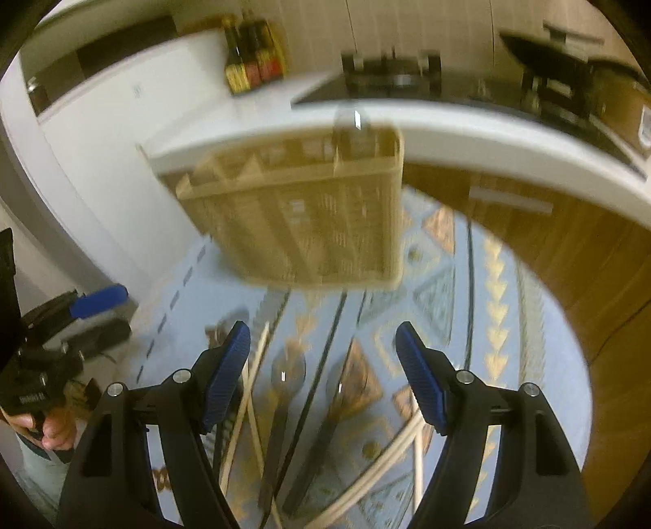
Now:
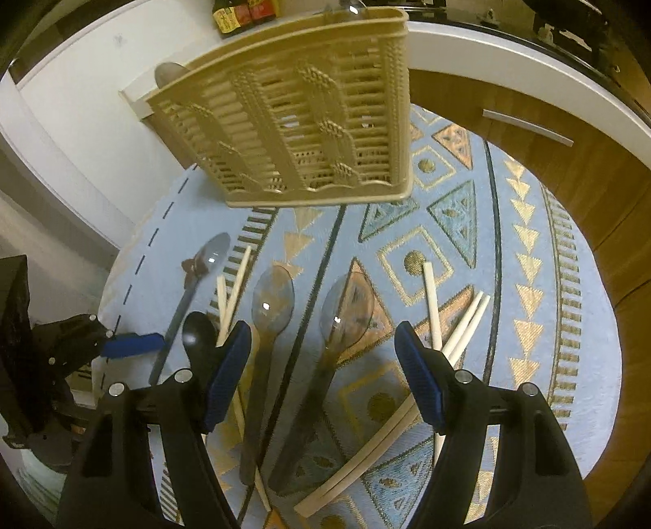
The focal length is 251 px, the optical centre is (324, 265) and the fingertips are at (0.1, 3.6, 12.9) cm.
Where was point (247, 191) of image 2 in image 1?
[263, 274]
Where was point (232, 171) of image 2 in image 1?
[251, 258]
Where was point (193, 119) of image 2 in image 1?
[221, 216]
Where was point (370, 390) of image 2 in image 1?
[364, 438]
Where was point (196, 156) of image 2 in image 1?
[220, 239]
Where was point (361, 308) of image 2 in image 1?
[358, 377]
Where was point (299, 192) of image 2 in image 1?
[308, 280]
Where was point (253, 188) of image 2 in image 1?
[269, 272]
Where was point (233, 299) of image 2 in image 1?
[254, 369]
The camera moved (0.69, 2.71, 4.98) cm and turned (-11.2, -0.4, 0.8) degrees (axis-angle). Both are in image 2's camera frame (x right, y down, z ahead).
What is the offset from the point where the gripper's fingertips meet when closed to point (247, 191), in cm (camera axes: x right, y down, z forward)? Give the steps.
In image 1: (263, 274)
Lens distortion: too large to triangulate
Depth by eye ~ 21.6 cm
Right of the camera ~ -7.1 cm
Down from the camera ~ -6.8 cm
From the fingertips = (right, down, depth) - fingertips = (-7.1, -6.8, 21.6) - (0.1, 3.6, 12.9) = (-7.2, -10.4, 8.7) cm
Between the fingers? no
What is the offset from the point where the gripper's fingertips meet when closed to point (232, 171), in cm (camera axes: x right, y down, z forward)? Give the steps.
In image 1: (251, 258)
Lens distortion: too large to triangulate
Depth by eye ~ 19.2 cm
Right of the camera ~ -7.9 cm
Down from the camera ~ -8.0 cm
From the fingertips = (right, down, depth) - fingertips = (-7.9, -8.0, 19.2) - (0.1, 3.6, 12.9) = (-8.0, -11.6, 6.3) cm
Between the fingers? no
